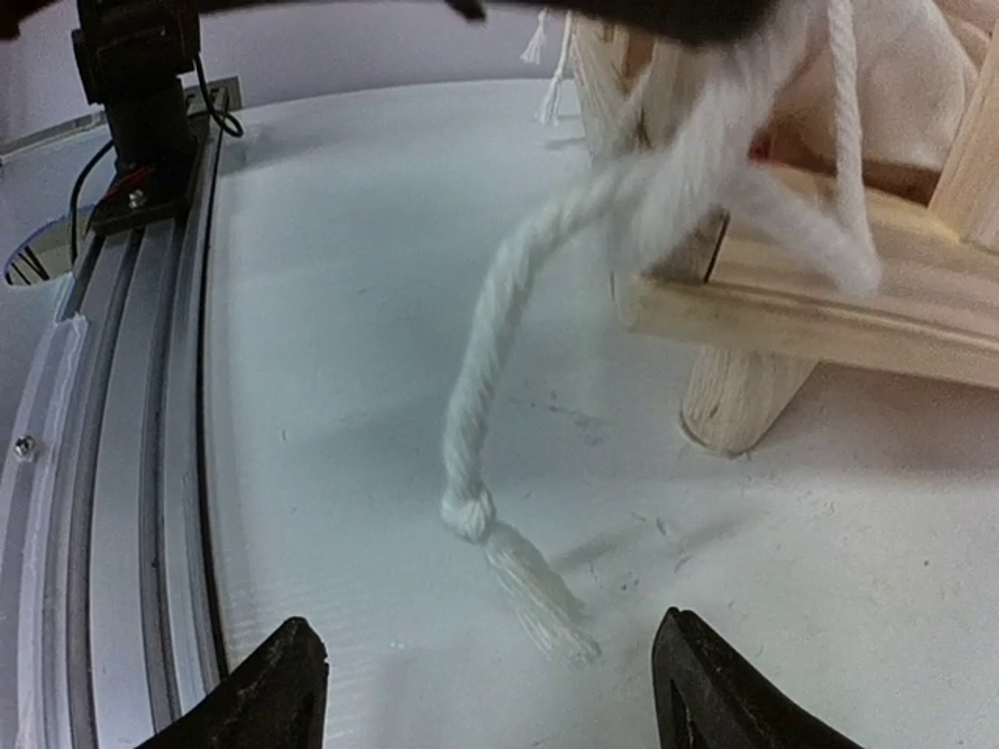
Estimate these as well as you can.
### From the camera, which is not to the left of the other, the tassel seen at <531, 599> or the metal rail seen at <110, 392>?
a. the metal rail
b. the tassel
b. the tassel

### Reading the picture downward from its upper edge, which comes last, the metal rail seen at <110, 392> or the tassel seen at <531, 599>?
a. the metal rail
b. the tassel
b. the tassel

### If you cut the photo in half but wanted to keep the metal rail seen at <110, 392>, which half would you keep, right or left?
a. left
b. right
a. left

